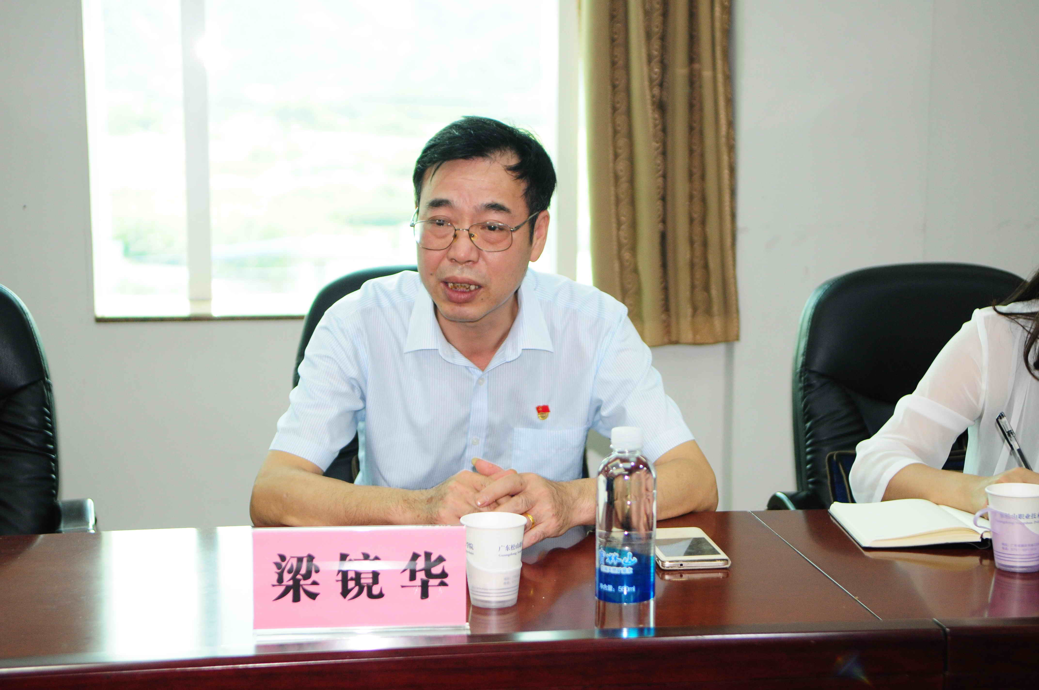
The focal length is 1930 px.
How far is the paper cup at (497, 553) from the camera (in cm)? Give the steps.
Edges: (493, 511), (493, 608)
Actual size ≈ 10.6 cm
Size in pixels = 608 − 511 = 97 px
Distance from the camera = focal length × actual size / size in pixels = 1930 × 10.6 / 97 = 210.9 cm
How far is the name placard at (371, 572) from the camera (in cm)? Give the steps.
Edges: (253, 582), (466, 578)
Actual size ≈ 22.4 cm
Size in pixels = √((466 − 253)² + (582 − 578)²) = 213 px
Distance from the camera = focal length × actual size / size in pixels = 1930 × 22.4 / 213 = 203.0 cm
